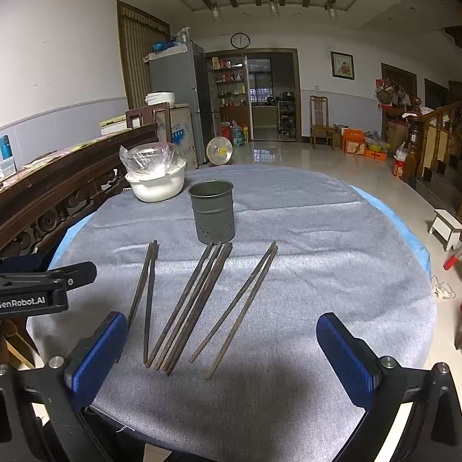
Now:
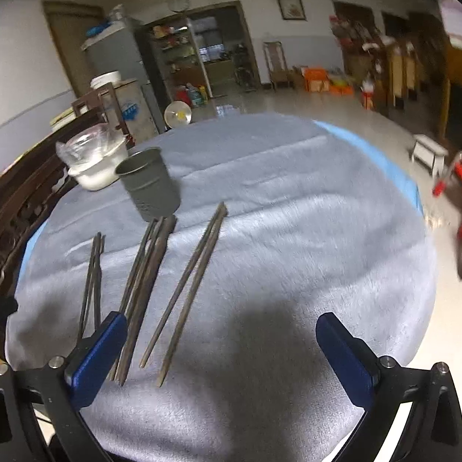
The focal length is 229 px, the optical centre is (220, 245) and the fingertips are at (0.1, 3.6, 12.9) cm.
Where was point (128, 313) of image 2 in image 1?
[183, 314]
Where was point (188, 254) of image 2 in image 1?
[241, 277]
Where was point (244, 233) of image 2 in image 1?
[290, 270]
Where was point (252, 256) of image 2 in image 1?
[295, 289]
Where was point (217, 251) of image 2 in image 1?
[267, 280]
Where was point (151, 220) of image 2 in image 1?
[210, 243]
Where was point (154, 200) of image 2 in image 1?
[216, 226]
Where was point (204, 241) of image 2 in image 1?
[257, 270]
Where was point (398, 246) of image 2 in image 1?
[408, 298]
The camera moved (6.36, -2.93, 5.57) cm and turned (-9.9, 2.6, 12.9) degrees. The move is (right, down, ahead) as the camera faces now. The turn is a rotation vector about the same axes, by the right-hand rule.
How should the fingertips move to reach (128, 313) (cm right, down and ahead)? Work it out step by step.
Same point in image 1: (183, 314)
Lens distortion: too large to triangulate
Depth ≈ 25.4 cm
Right of the camera ≈ -11.1 cm
Down from the camera ≈ 8.2 cm
Offset = (right, down, depth) − fingertips = (-11.1, 8.2, 25.4) − (0.1, 3.6, 12.9) = (-11.2, 4.6, 12.5) cm
Is that point where the fingertips would close? no
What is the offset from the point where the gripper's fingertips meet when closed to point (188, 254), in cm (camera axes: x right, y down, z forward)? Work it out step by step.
Same point in image 1: (241, 277)
Lens distortion: small
With the camera's turn undone = (241, 277) rotated by (9.9, -2.6, -12.9) degrees = (233, 233)
Disparity in x = 233 − 188 = 45 px
Pixels from centre = 233 − 220 = 13 px
Depth = (focal length × move right − pixels from centre × move ahead) / disparity = (229 × 6.36 − 13 × 5.57) / 45 = (1456.44 − 72.41) / 45 = 1384.03 / 45 = 30.8 cm
Right of the camera = (x − centre x) × depth / focal length = (188 − 220) × 30.8 / 229 = -4.3 cm
Down from the camera = (y − centre y) × depth / focal length = (254 − 245) × 30.8 / 229 = 1.2 cm
Offset = (right, down, depth) − fingertips = (-4.3, 1.2, 30.8) − (0.1, 3.6, 12.9) = (-4.4, -2.4, 17.9) cm
Is that point where the fingertips would close? no
